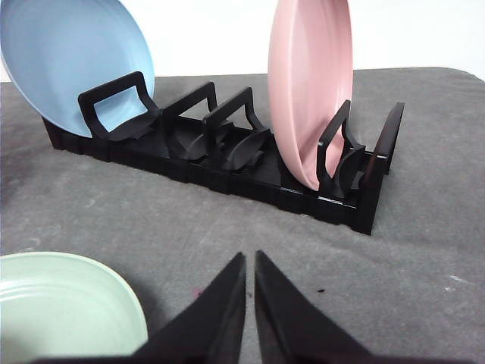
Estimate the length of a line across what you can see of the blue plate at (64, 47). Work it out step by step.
True size ≈ 18.5 cm
Edge pixels: (7, 68), (152, 68)
Size in the image = 152 − 7 = 145 px
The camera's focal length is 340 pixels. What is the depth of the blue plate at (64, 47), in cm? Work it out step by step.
Distance = focal length × true size / size in the image = 340 × 18.5 / 145 = 43.4 cm
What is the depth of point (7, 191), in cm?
36.7
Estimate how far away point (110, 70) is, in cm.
46.3
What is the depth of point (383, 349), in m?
0.215
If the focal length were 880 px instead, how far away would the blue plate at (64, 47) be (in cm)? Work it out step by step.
Distance = focal length × true size / size in the image = 880 × 18.5 / 145 = 112.3 cm
